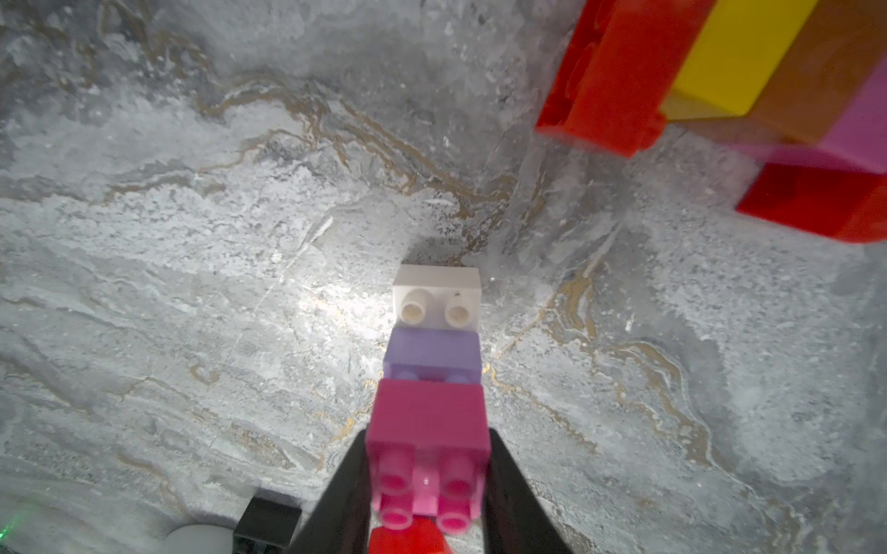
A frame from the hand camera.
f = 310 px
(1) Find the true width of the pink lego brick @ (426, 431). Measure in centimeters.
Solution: 3.1 centimeters
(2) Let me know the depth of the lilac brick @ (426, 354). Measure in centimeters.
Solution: 10.1 centimeters
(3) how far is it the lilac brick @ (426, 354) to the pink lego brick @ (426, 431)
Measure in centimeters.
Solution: 2.5 centimeters
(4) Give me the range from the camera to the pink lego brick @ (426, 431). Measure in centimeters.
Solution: 8.1 centimeters
